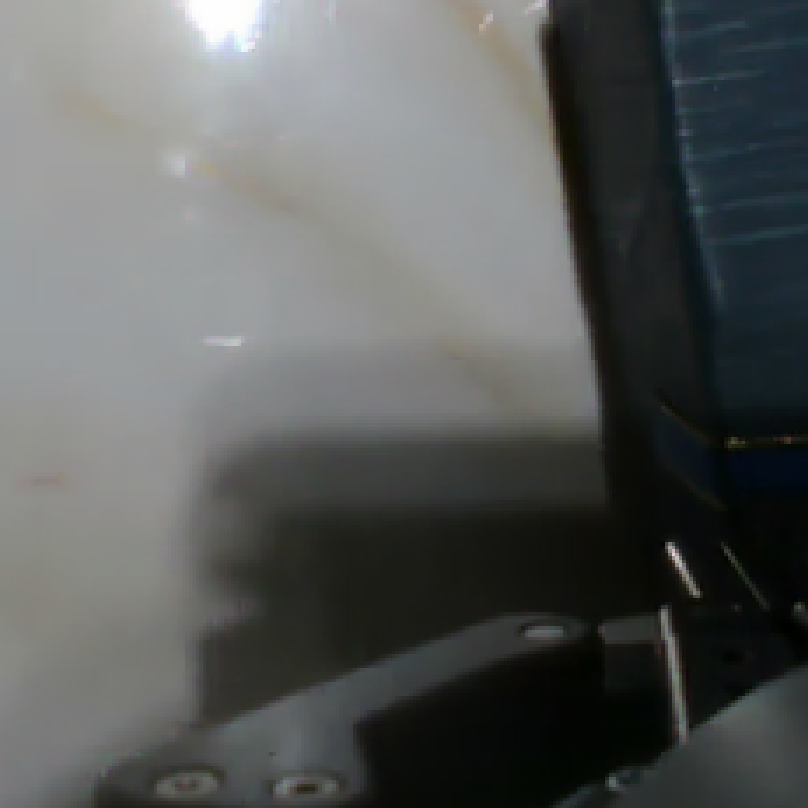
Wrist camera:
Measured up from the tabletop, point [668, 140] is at 3.0 inches.
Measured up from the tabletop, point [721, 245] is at 3.1 inches.
